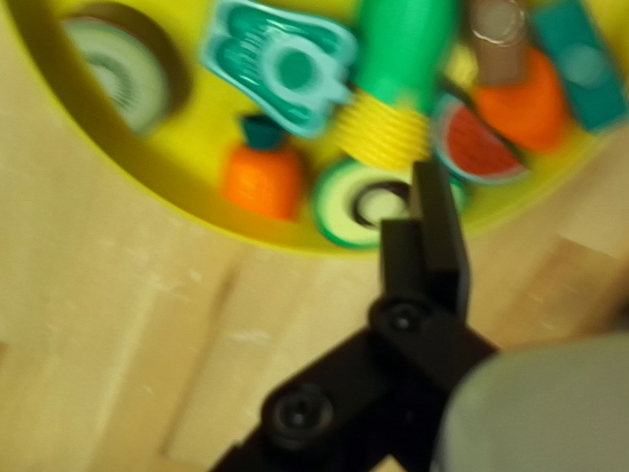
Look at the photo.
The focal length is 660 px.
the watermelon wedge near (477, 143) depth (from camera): 27.1 centimetres
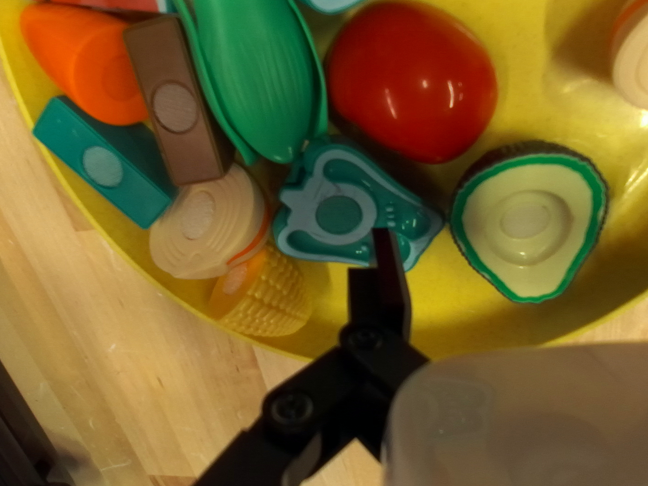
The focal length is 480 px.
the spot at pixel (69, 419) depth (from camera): 30.5 centimetres
